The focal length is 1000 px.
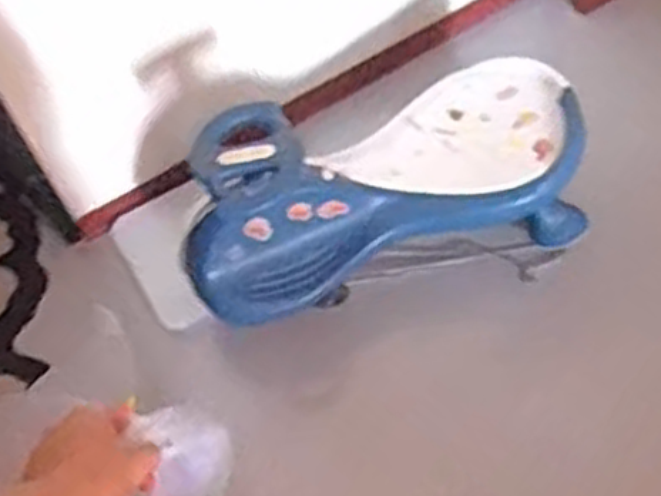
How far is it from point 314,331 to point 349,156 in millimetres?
410

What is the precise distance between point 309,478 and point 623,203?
1022 mm

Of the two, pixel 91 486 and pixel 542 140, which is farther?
pixel 542 140

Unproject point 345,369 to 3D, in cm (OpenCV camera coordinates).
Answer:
(3.2, 24.9, 202.9)

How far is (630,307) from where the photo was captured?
8.275 feet

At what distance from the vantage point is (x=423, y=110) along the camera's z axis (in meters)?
1.671

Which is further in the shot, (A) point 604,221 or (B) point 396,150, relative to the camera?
(A) point 604,221

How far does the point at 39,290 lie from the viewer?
5.869 feet

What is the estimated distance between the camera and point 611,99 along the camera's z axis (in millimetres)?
2276

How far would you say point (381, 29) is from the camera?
1.899m

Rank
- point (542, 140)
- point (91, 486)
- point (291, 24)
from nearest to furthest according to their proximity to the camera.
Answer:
1. point (91, 486)
2. point (542, 140)
3. point (291, 24)

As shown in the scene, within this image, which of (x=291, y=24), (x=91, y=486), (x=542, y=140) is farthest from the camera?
(x=291, y=24)

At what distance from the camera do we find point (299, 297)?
160.1cm

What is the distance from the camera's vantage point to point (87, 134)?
1.779 metres

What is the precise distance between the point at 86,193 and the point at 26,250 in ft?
0.519

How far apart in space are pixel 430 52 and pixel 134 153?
0.596 metres

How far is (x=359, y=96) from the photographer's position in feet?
6.324

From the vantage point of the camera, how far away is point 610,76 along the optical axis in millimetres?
2256

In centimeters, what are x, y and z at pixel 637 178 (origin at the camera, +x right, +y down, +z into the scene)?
(75.3, -16.8, 243.0)

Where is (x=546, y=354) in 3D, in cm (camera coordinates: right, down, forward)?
(57.1, 28.1, 260.6)

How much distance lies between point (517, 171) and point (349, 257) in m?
0.298

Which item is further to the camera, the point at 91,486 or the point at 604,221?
the point at 604,221

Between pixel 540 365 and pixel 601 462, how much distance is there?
30.4 centimetres
